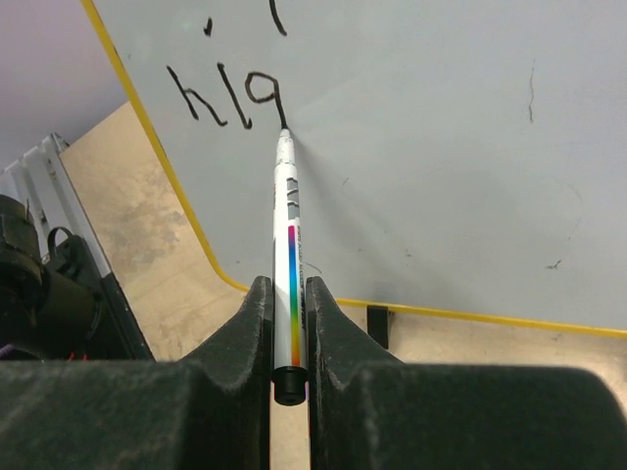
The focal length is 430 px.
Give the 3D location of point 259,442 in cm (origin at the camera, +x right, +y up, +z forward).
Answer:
(-1.0, -3.9, 8.0)

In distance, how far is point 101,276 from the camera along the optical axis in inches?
15.62

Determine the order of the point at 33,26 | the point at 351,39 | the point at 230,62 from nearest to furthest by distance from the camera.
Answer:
the point at 351,39, the point at 230,62, the point at 33,26

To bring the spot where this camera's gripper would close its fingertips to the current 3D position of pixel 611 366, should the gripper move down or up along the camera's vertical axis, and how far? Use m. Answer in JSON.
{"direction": "down", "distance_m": 0.045}

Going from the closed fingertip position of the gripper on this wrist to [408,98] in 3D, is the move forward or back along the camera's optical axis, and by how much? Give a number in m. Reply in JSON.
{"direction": "forward", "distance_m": 0.037}

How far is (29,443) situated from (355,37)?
0.18 metres

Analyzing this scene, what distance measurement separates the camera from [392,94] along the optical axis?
0.608 feet

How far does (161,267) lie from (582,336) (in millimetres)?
324

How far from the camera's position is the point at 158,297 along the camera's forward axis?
0.37m

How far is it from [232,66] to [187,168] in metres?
0.08

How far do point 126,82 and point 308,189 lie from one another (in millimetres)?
116

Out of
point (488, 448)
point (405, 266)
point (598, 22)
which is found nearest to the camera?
point (488, 448)

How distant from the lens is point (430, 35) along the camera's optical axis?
16.7 centimetres

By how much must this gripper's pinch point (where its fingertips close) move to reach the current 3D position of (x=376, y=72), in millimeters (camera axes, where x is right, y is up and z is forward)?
(35, 97, 34)

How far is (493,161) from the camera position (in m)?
0.19

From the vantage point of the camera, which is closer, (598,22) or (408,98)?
(598,22)

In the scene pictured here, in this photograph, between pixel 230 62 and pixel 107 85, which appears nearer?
pixel 230 62

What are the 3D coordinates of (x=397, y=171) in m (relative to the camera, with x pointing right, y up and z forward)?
(0.040, 0.031, 0.209)

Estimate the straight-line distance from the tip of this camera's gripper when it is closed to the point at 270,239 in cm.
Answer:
12.7

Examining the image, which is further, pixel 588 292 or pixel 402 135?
pixel 588 292

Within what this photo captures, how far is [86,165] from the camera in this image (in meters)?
0.50

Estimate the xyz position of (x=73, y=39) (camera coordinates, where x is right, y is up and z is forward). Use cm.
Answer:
(-28.1, 22.9, 48.5)

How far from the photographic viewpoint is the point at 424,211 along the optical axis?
219mm

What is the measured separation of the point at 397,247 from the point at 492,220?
2.07 inches

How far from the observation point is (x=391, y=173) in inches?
8.32

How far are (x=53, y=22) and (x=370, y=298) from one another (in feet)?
1.54

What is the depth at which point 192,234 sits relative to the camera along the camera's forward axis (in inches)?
15.30
